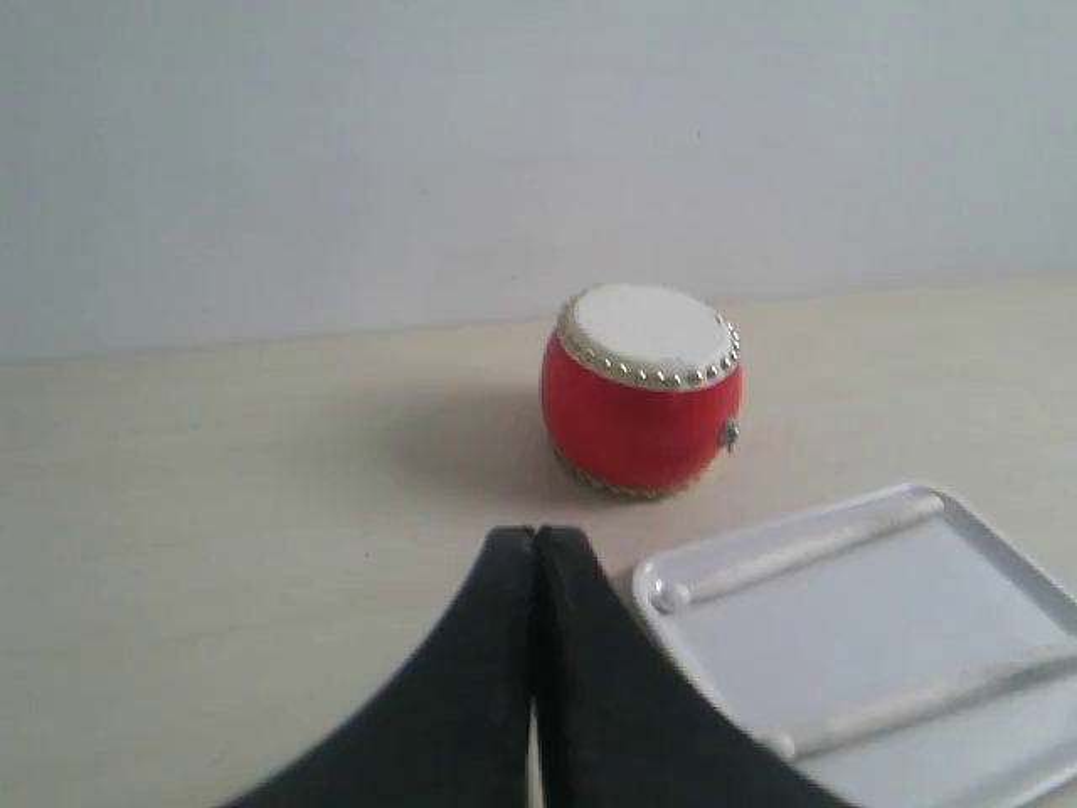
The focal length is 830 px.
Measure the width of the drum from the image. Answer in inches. approximately 5.1 inches
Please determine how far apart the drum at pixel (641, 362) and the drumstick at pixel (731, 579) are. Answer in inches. approximately 5.6 inches
